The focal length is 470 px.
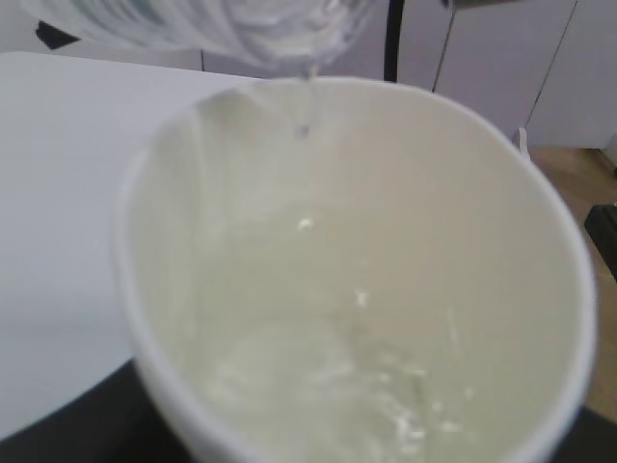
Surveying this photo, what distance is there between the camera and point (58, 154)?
1.580 ft

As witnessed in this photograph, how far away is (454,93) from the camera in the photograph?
69.02 inches

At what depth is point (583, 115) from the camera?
1895 millimetres

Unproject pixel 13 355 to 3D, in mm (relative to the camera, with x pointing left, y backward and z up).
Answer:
(189, -305, -89)

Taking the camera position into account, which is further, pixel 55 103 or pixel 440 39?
pixel 440 39

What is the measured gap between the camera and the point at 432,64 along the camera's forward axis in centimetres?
165.2

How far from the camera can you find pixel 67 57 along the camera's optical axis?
2.182ft

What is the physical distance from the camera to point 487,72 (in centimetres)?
170.6

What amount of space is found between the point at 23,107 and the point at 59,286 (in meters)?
0.302

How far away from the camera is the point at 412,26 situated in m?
1.539

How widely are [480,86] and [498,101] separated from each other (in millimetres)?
116

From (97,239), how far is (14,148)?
7.01 inches

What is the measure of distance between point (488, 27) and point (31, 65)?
4.643 ft

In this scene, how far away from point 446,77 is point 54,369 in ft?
5.436

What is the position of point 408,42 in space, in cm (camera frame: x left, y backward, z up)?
(-33.0, -158.0, 57.2)

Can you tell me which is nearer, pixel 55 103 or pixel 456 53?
pixel 55 103

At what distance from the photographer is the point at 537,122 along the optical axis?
1.900 meters

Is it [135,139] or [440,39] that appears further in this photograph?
[440,39]

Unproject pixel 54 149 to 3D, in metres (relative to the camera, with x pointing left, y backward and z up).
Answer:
(0.259, -0.487, 0.067)

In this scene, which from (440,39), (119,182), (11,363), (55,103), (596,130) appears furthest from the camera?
(596,130)

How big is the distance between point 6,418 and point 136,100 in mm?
404

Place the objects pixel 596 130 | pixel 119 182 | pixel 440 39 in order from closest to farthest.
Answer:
pixel 119 182, pixel 440 39, pixel 596 130

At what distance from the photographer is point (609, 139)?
6.532 feet
